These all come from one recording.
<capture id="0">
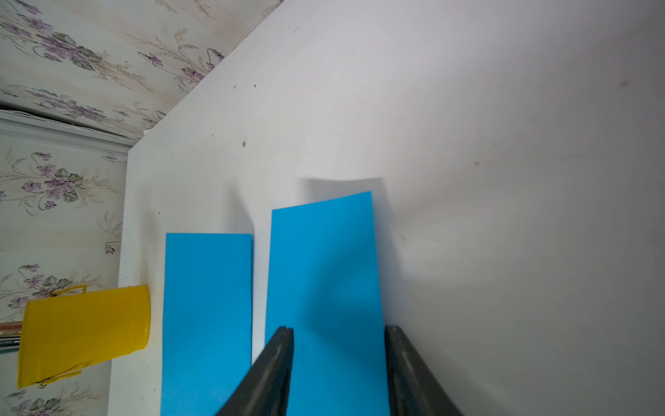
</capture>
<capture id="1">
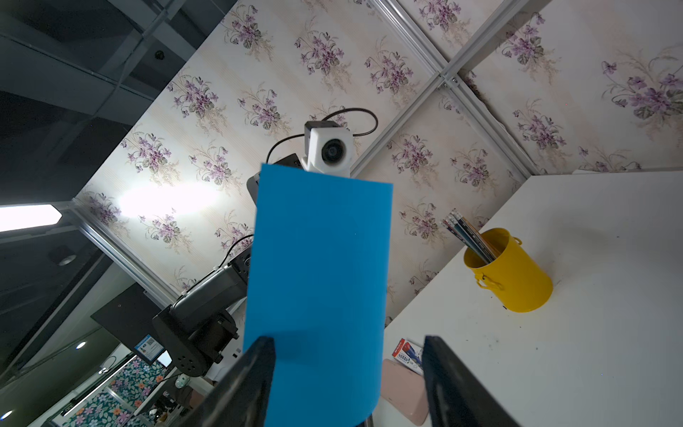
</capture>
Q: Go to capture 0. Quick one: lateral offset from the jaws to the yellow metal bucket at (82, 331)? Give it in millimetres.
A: Left 321mm.
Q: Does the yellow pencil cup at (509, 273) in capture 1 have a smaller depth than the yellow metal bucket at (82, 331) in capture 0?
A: No.
